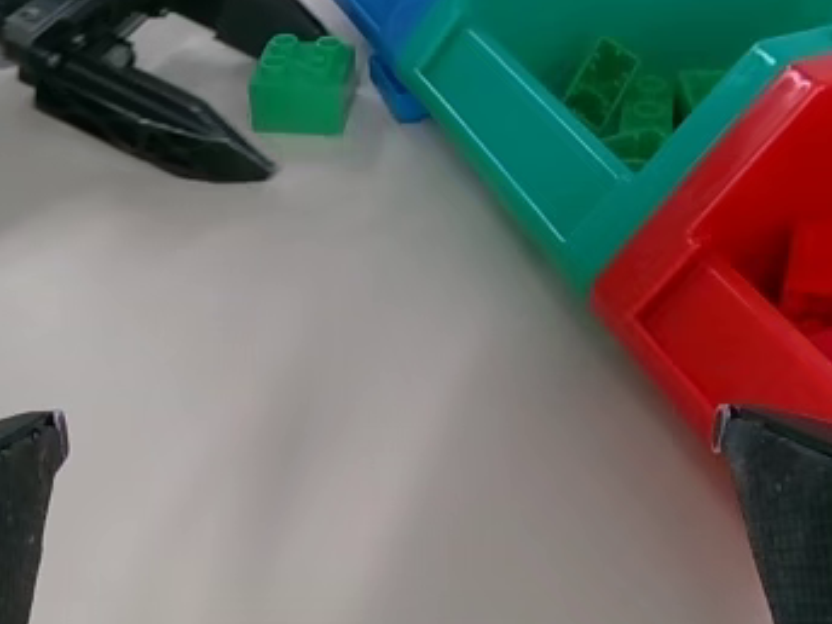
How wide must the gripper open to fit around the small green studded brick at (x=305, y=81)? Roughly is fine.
Approximately 0.03 metres.
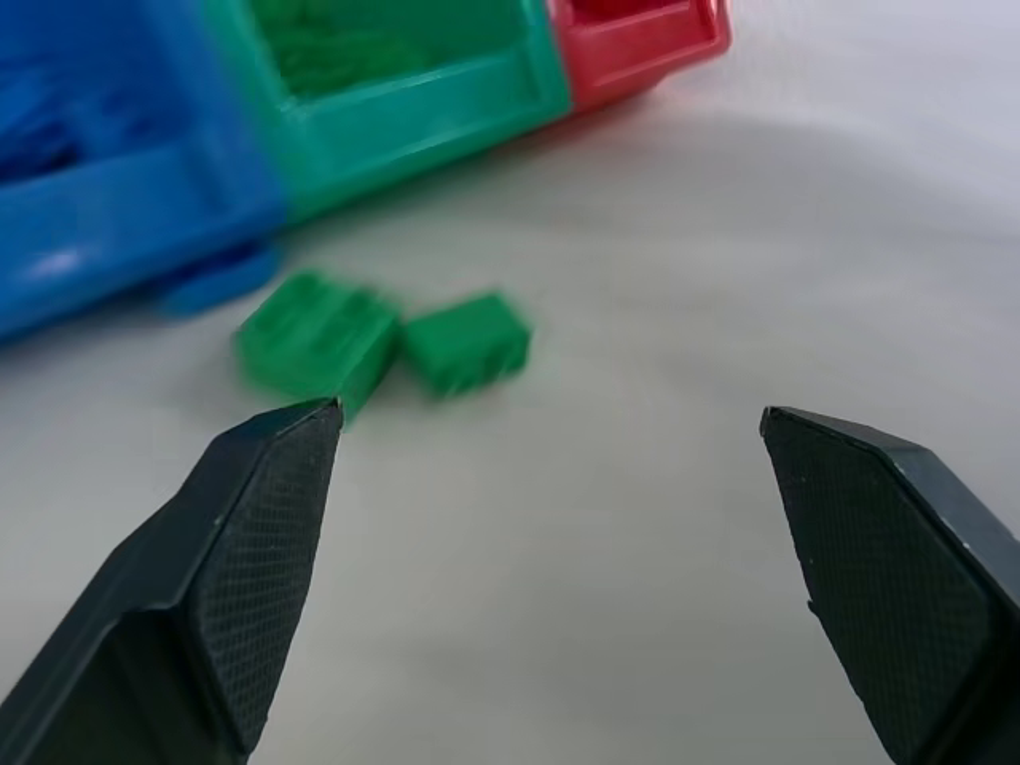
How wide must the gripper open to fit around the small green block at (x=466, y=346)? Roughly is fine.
Approximately 0.03 metres.
